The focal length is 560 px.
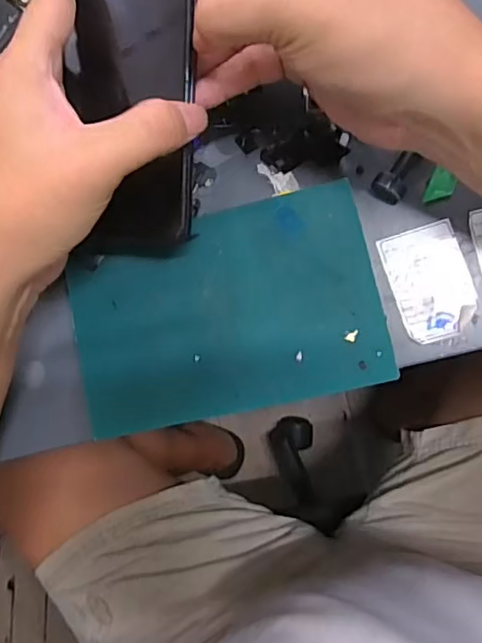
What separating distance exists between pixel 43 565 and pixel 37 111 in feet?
1.53

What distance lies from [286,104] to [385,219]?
0.09 meters

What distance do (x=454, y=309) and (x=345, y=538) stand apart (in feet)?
1.18

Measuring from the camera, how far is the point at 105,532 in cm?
54.0

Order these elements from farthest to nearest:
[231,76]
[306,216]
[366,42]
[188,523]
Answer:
[188,523] > [306,216] > [231,76] > [366,42]

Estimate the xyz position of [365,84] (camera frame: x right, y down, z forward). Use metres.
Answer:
(0.049, -0.093, 0.211)

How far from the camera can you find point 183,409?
301 mm

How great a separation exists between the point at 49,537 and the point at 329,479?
571 mm

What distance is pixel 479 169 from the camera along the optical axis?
0.763 feet

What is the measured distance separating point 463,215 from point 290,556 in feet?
1.31

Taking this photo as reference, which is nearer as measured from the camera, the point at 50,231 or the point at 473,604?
the point at 50,231

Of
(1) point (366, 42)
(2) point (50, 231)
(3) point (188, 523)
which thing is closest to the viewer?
(1) point (366, 42)

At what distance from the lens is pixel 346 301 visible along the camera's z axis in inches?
11.39

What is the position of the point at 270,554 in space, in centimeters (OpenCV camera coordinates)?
(2.8, 22.5, 57.3)

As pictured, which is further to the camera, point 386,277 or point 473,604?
point 473,604

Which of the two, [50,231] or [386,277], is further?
[386,277]

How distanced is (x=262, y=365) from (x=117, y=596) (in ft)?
1.12

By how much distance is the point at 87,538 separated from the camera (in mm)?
536

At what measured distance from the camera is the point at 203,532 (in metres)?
0.57

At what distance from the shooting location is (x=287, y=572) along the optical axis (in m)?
0.56

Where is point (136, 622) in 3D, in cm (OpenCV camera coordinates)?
(-9.3, 26.4, 52.1)

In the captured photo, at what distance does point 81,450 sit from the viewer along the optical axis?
0.57m

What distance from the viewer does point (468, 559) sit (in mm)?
516
